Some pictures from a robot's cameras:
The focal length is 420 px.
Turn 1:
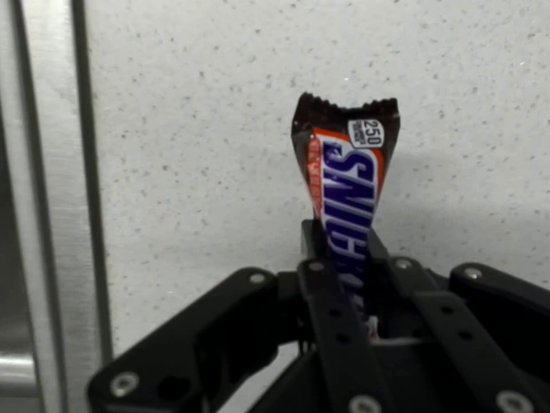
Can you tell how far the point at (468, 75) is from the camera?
218 millimetres
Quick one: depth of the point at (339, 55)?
213 millimetres
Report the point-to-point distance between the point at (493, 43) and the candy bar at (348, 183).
133 millimetres
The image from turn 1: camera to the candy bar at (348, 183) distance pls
144 millimetres
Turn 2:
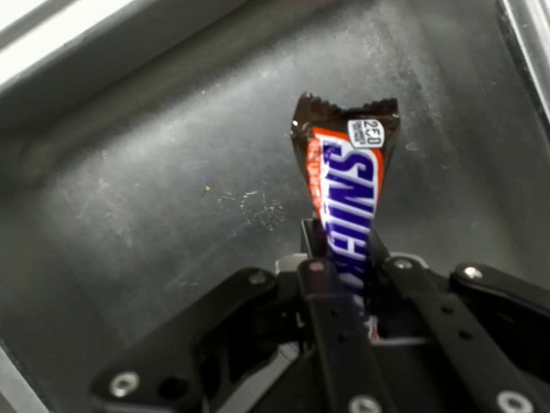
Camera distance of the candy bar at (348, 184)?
144 millimetres
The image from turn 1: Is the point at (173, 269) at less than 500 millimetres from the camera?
yes
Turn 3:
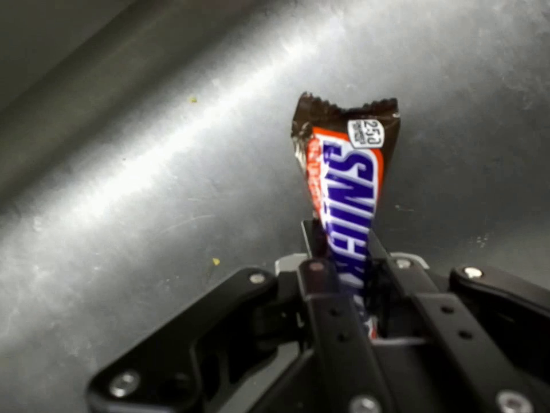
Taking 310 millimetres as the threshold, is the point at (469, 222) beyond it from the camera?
no
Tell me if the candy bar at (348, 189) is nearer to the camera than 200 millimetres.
yes
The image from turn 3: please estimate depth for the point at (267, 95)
198 millimetres
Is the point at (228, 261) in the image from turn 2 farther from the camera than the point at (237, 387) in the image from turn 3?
yes
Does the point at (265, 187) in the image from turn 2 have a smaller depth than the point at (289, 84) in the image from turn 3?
no
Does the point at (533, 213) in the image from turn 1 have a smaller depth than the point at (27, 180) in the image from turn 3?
no
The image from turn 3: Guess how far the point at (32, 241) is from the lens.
213 millimetres
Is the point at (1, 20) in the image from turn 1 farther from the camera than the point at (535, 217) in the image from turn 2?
no
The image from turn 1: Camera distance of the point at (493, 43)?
215 millimetres
